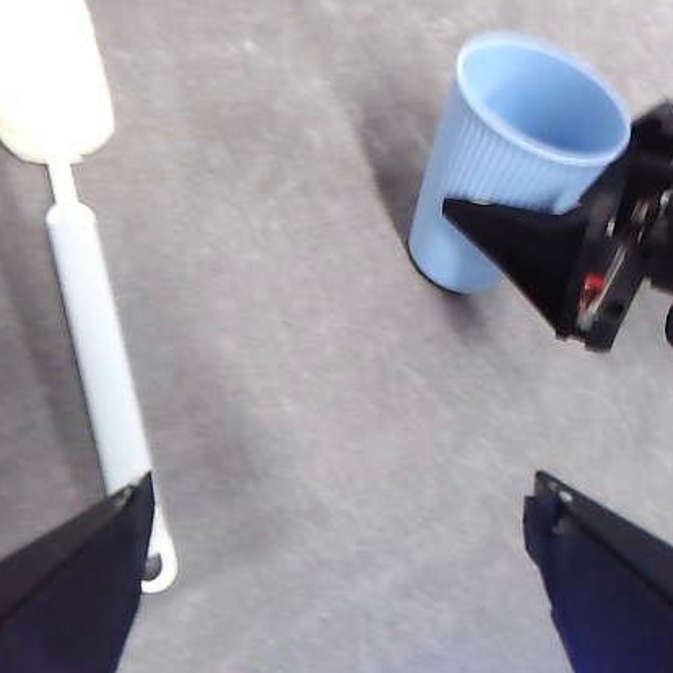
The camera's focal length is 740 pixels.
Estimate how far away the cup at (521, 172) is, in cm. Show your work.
Physical size ≈ 7.3 cm
Opposite edges: (433, 148), (584, 190)
Apparent size = √((584 - 433)² + (190 - 148)²) = 157 px
Depth = focal length × physical size / apparent size = 740 × 7.3 / 157 = 34.4 cm
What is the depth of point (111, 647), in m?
0.110
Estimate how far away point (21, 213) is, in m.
0.340
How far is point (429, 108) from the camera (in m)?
0.475
